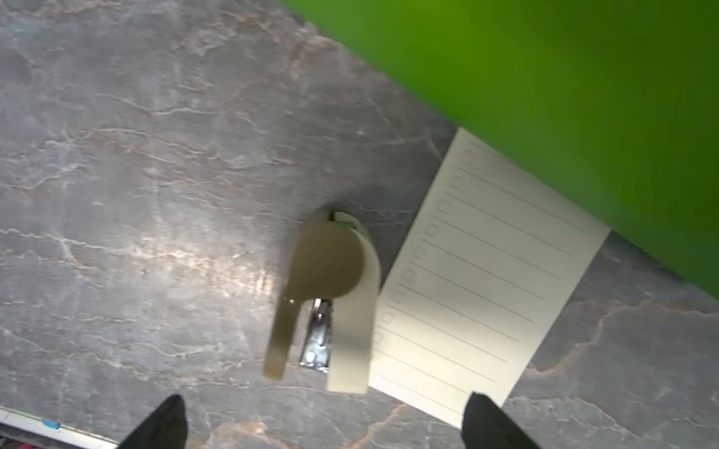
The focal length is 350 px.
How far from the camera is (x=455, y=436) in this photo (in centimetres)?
16.6

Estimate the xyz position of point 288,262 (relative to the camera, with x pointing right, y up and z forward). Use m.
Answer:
(-0.032, -0.015, 0.148)

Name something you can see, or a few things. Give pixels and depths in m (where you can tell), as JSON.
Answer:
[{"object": "small olive-and-beige plastic stapler", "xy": [327, 289]}, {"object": "grey marbled desk", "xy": [42, 161], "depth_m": 0.135}, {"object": "bright green fabric tote bag", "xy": [576, 56]}]

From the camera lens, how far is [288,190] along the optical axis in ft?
0.465

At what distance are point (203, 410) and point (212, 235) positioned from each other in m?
0.082

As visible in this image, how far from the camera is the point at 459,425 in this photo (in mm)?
165

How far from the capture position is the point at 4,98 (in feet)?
0.426

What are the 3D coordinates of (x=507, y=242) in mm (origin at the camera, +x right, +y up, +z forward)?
(60, -7, 149)

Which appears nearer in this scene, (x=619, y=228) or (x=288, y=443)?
(x=619, y=228)

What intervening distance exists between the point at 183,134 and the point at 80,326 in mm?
100

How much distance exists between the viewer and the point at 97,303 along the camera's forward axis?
0.486ft

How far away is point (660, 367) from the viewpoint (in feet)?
0.532

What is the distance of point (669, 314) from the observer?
0.158 m

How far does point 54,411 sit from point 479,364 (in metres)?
0.207

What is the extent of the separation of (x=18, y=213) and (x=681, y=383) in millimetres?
298

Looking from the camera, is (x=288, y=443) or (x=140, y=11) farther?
(x=288, y=443)

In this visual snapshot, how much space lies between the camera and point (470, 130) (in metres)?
0.136
